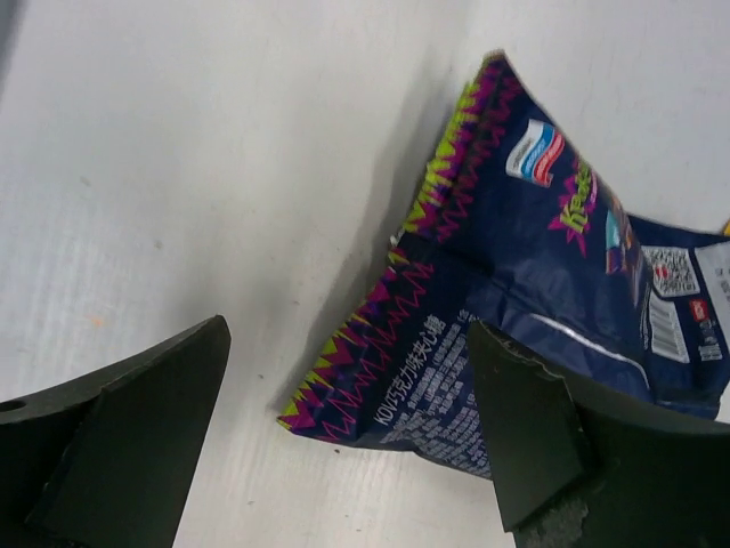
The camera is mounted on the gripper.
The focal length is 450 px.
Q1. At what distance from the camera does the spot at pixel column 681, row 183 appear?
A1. 31.4 cm

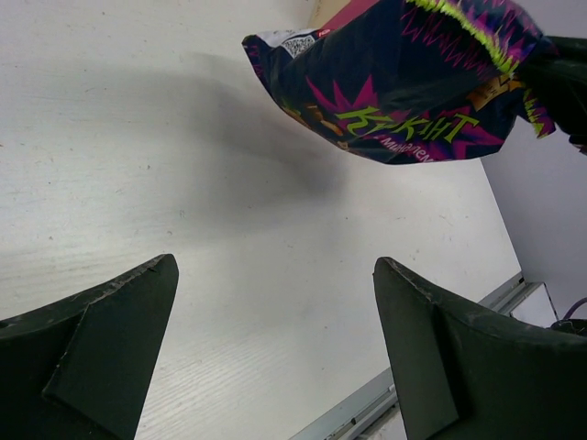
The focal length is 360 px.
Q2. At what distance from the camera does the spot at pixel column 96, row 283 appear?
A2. 24.0 cm

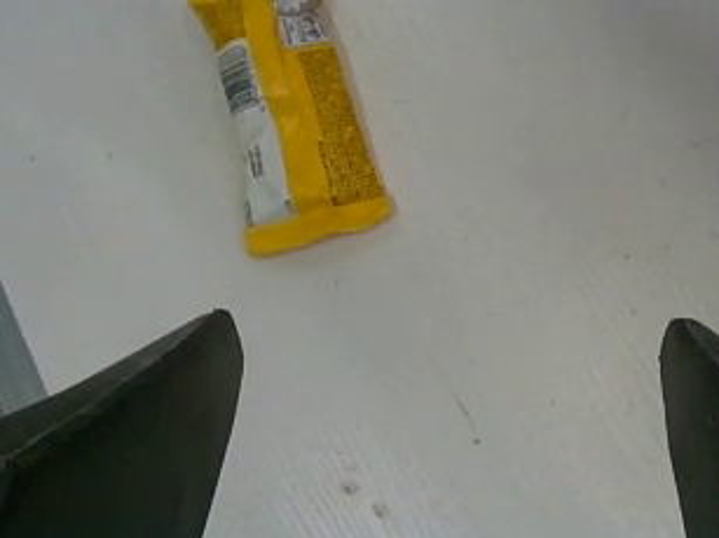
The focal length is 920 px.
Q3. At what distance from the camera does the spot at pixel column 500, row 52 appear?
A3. 40.5 cm

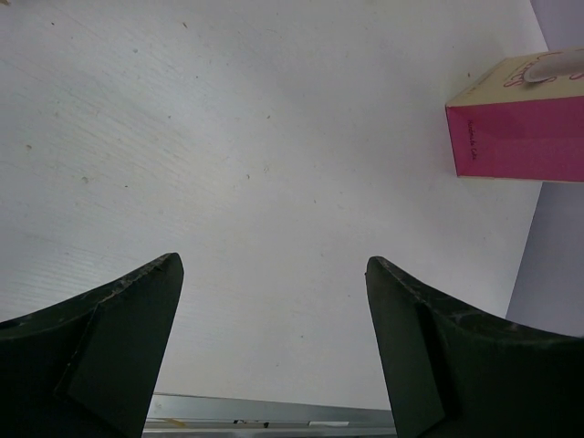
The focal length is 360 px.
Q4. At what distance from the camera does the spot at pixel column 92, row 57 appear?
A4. 22.5 cm

